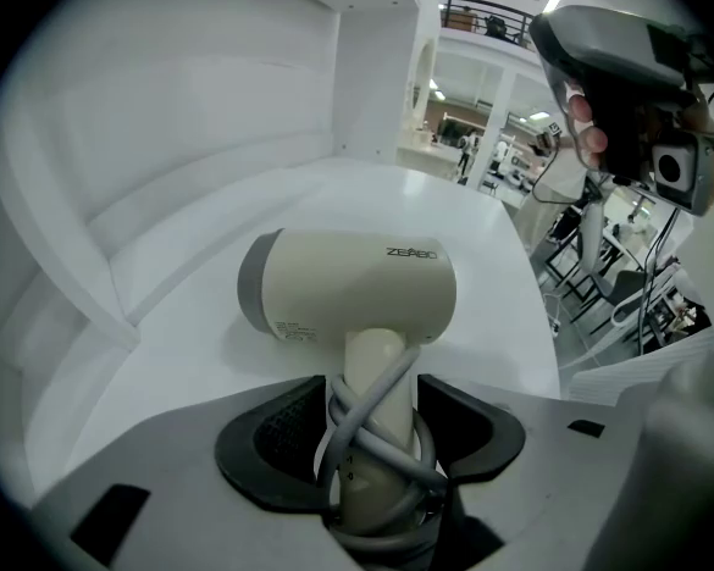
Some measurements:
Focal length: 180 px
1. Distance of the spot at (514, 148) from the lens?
Roughly 104.2 in.
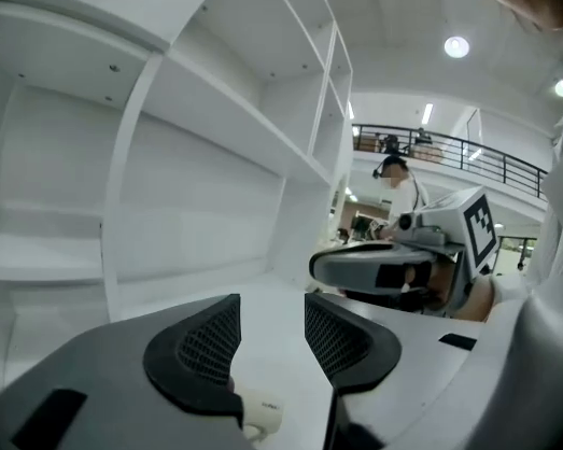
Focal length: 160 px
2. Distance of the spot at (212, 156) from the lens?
Roughly 17.9 in.
